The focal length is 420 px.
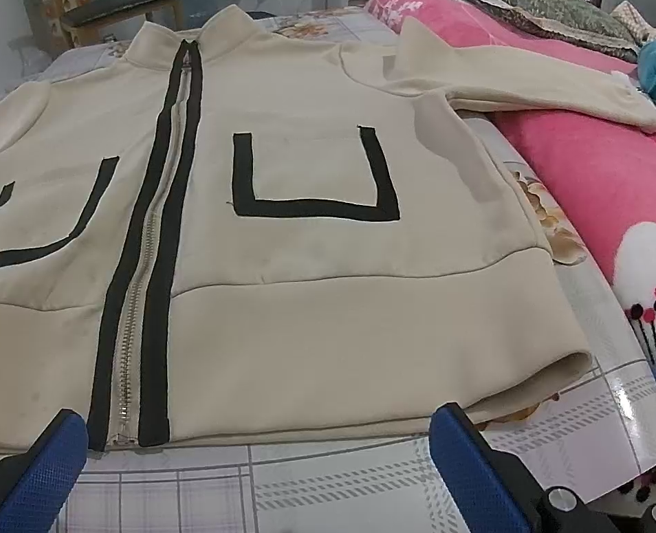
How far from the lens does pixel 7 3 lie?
4.134 feet

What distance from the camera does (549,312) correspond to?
21.3 centimetres

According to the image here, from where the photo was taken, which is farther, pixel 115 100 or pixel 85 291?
pixel 115 100

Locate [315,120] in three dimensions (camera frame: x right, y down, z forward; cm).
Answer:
(-0.8, -13.0, 36.3)

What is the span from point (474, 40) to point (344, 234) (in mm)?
428

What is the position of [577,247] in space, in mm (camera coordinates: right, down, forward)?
(178, -16, 262)

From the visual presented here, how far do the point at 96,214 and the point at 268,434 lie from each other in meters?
0.21

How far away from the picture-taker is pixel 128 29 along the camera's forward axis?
1.65 metres

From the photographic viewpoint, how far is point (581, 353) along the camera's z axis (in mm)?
201

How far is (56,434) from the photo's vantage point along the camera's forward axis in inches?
3.11

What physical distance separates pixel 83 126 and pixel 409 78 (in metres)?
0.34

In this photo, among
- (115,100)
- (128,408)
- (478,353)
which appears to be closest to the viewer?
(128,408)

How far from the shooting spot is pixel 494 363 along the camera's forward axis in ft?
0.68

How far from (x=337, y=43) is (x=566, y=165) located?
13.26 inches

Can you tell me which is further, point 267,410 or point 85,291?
point 85,291

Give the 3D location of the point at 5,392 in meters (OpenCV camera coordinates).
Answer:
(-0.174, 0.068, 0.174)

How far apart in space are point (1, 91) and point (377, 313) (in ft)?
6.45

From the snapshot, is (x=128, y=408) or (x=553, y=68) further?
(x=553, y=68)

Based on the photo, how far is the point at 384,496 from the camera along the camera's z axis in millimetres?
169

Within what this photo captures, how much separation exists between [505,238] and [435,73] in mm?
267

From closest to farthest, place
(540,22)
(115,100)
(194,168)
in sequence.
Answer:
(194,168), (115,100), (540,22)

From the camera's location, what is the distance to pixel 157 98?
0.40 meters

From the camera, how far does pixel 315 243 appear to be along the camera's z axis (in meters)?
0.27
